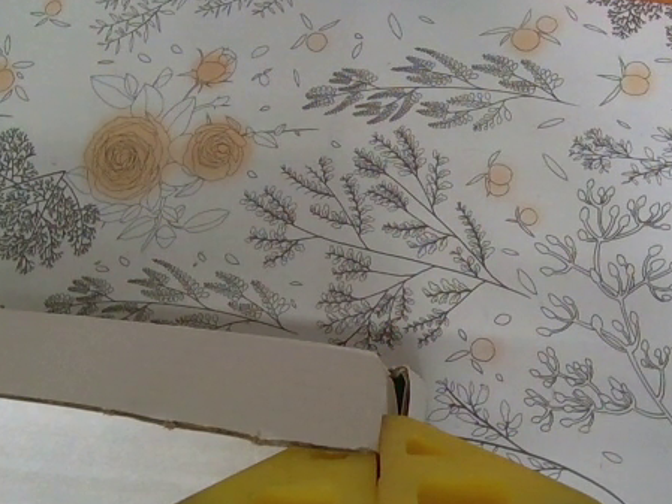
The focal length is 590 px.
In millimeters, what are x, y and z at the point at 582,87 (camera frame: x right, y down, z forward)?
(101, -67, 230)

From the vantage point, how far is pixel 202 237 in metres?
0.249

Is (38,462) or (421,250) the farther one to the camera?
(421,250)

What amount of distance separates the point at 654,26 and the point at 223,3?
0.617 ft

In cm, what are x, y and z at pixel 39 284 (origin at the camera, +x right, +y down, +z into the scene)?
(-12.8, 1.4, 25.9)

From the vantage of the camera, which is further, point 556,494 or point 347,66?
point 347,66

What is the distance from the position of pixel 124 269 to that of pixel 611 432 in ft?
0.667

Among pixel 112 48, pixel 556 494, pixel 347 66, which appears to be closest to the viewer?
pixel 556 494

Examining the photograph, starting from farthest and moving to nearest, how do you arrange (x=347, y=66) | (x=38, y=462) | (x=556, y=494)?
(x=347, y=66), (x=38, y=462), (x=556, y=494)

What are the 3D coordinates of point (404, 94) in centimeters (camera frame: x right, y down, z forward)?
(2.9, -6.6, 24.4)

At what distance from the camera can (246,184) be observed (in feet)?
0.819

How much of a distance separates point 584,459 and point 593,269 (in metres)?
0.070

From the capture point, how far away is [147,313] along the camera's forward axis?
248 millimetres

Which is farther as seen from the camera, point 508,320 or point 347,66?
point 347,66

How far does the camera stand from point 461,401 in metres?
0.220

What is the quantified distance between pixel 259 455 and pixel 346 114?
186 mm

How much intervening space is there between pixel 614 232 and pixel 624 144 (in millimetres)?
36

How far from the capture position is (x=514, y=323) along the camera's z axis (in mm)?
221

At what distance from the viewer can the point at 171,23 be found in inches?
10.62

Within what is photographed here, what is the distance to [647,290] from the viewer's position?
0.702 feet

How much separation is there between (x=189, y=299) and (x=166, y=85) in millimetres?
98

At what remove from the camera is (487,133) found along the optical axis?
0.235 m

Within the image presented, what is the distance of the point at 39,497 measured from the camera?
9.4 centimetres
